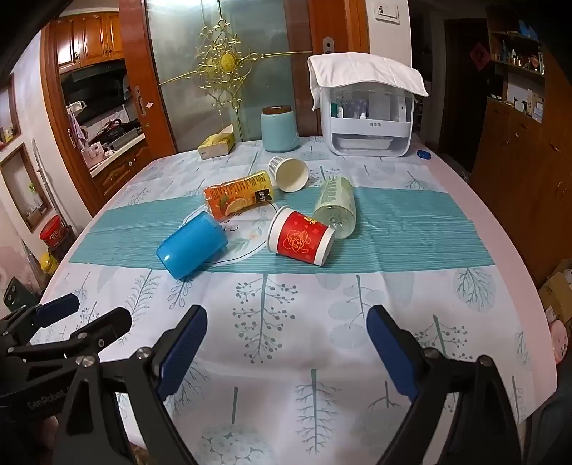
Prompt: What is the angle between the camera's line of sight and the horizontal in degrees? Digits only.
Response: 42

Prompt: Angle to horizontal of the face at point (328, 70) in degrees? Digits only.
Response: 53

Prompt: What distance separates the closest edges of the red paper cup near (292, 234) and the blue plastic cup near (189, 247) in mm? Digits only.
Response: 66

